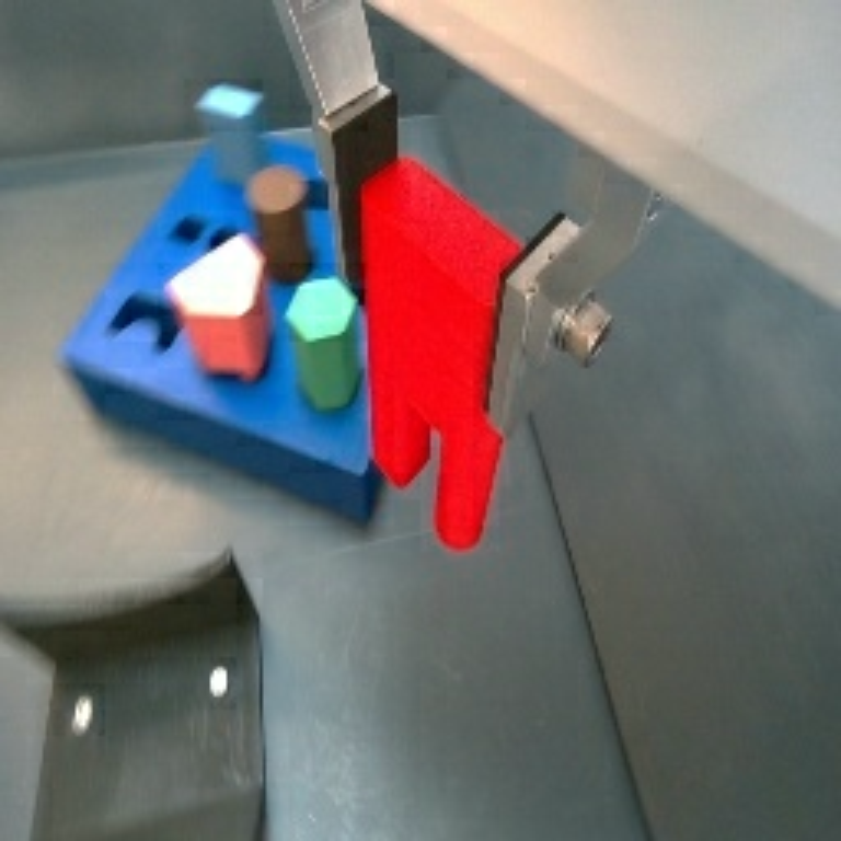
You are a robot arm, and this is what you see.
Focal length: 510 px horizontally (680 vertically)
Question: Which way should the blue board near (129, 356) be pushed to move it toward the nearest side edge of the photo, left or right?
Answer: left

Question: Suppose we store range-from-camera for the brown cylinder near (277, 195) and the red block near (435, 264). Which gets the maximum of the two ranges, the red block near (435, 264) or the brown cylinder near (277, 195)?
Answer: the brown cylinder

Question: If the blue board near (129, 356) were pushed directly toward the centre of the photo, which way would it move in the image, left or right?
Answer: right

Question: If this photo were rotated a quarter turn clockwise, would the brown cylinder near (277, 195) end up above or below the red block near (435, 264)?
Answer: above

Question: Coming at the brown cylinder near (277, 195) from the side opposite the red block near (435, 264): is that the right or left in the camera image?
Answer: left

